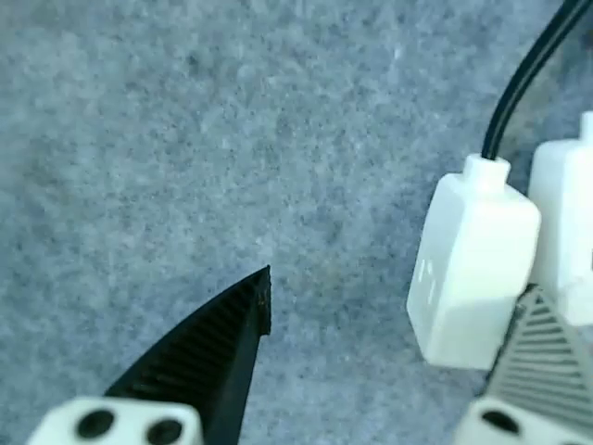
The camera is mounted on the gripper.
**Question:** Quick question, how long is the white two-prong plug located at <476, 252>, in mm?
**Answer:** 56 millimetres.

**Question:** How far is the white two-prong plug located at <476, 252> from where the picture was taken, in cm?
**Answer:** 10.5 centimetres.

